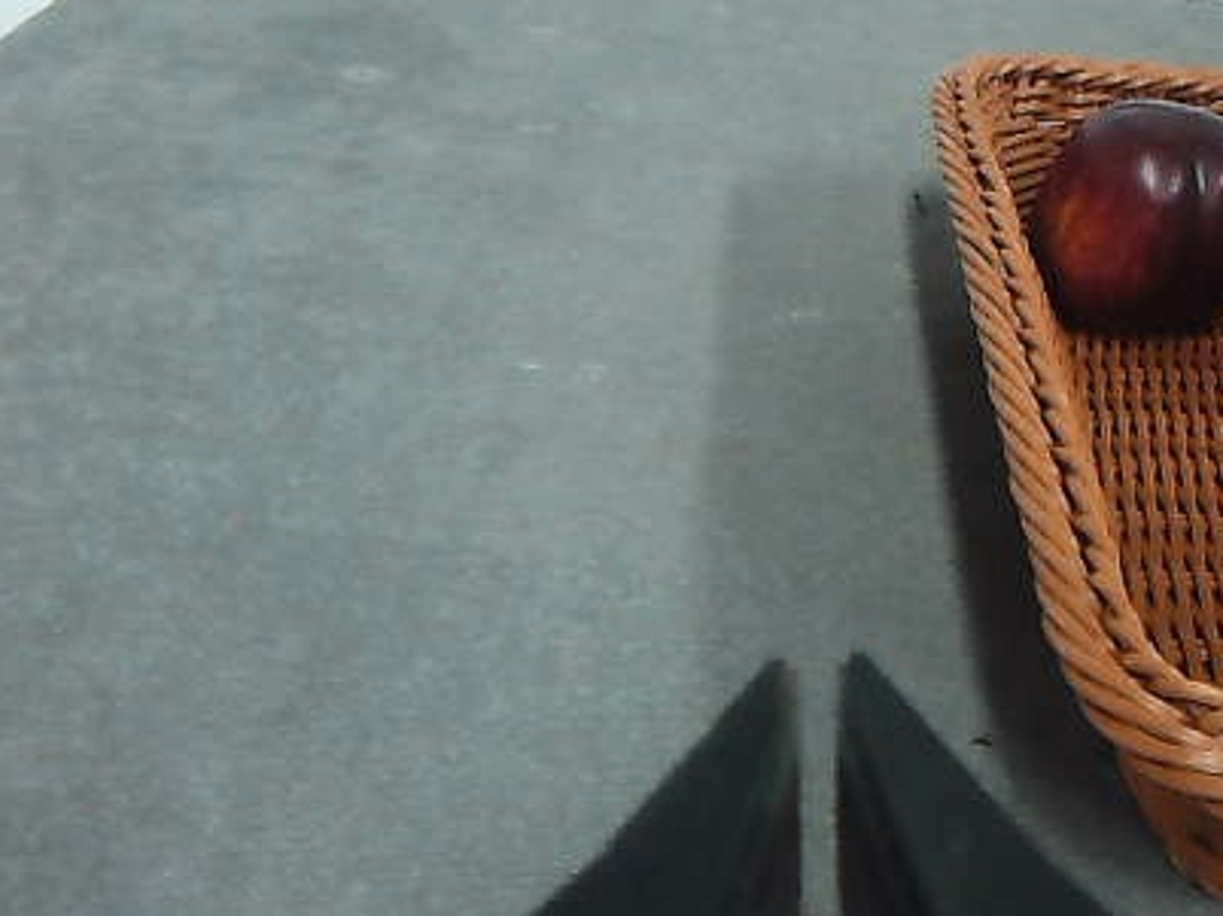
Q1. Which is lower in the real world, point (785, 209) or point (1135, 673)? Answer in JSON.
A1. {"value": "point (785, 209)"}

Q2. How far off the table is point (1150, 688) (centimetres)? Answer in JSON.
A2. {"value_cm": 5.9}

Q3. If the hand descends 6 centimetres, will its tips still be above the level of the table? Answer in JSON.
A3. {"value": true}

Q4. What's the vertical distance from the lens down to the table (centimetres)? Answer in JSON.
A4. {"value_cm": 20.7}

